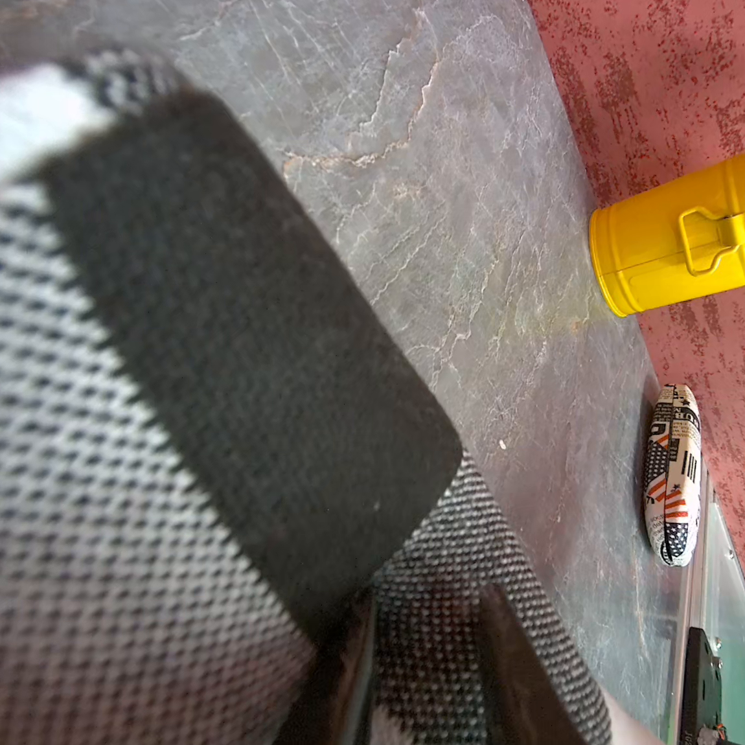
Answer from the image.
Along the viewing direction, how far away is the flag-print pouch in inches?
13.3
how big is the flag-print pouch lengthwise
Give it in inches.
5.9
